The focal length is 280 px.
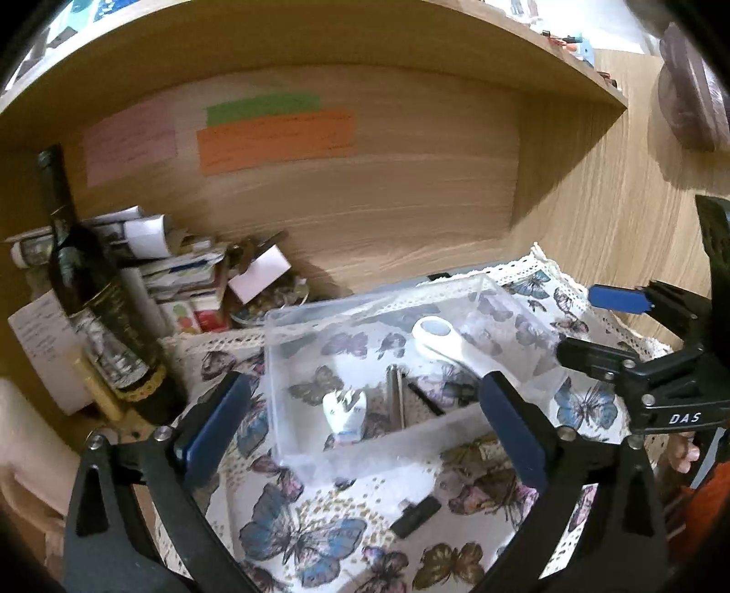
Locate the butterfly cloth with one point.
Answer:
(301, 538)

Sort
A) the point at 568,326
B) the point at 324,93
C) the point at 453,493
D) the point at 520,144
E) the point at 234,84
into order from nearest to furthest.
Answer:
the point at 453,493 → the point at 234,84 → the point at 324,93 → the point at 568,326 → the point at 520,144

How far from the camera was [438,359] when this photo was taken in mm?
308

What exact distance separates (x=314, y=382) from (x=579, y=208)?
0.461 metres

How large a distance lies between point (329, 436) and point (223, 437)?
0.172 metres

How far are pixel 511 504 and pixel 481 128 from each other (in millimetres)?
502

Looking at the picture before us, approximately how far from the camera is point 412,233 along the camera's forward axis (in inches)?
17.44

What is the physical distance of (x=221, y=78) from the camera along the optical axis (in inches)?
8.97

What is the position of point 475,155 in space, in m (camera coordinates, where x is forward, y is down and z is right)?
(0.401, -0.232, 0.183)

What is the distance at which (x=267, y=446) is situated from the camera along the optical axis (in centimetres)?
21.5

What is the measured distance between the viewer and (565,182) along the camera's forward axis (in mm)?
347

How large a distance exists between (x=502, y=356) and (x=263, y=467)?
28.7 cm

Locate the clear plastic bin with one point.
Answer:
(520, 315)

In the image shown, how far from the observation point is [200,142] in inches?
10.44

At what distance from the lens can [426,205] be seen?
42.4 centimetres

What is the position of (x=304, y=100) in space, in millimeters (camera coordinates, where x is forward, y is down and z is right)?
(283, -243, -76)

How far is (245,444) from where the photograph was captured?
214 millimetres

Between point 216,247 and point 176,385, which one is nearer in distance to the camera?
point 176,385
